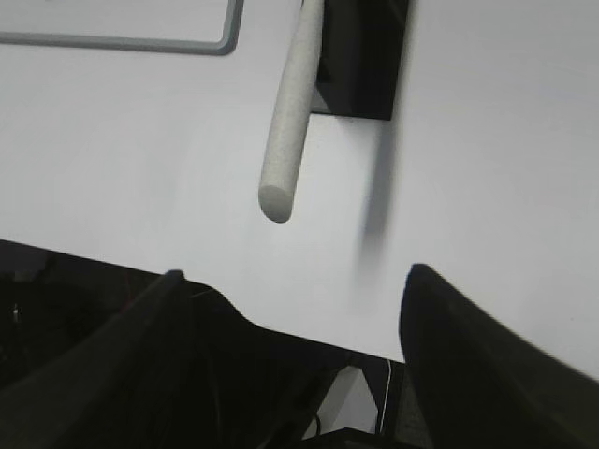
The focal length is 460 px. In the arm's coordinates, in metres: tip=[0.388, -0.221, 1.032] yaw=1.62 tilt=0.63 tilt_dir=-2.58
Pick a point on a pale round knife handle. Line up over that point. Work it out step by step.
Pale round knife handle: pixel (298, 79)
Going straight down, the gripper lands at: (400, 273)
Gap right in the image ≈ -0.033 m
Gap up in the image ≈ 0.105 m
Image right, in the arm's axes = (cos(yaw), sin(yaw)) = (cos(1.62), sin(1.62)) = (-0.049, 0.999)
Image up, in the arm's axes = (-sin(yaw), cos(yaw)) = (-0.999, -0.049)
Move = gap right * image right + gap up * image up = -0.033 * (-0.049, 0.999) + 0.105 * (-0.999, -0.049) = (-0.103, -0.038) m
New position = tip + move = (0.388, -0.221) + (-0.103, -0.038) = (0.285, -0.259) m
Length of the move = sqrt((-0.103)^2 + (-0.038)^2) = 0.110 m
Lined up before moving (within 0.02 m)? 0.110 >= 0.02, so no
